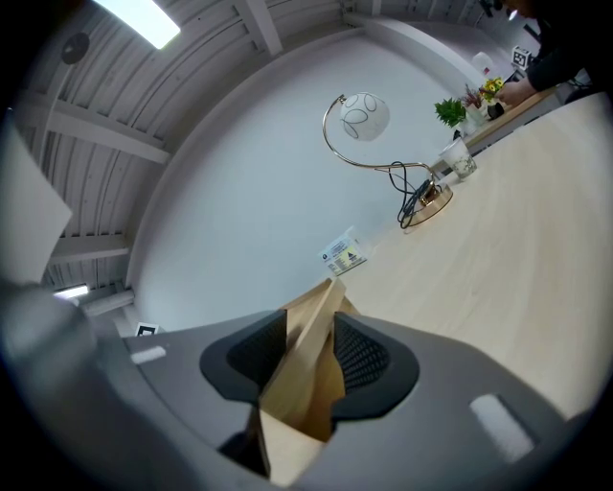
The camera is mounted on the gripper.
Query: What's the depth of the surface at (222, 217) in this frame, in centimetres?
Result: The camera is 118.7 cm from the surface at (222, 217).
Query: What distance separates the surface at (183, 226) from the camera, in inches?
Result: I'd estimate 50.4 in.
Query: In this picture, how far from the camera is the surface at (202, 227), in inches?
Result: Maybe 48.5 in.
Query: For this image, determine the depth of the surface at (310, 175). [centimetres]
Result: The camera is 105.0 cm from the surface at (310, 175).
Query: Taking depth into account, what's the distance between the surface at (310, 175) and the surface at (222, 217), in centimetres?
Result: About 85.3 cm, straight-line.
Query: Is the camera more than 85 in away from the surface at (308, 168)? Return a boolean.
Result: False
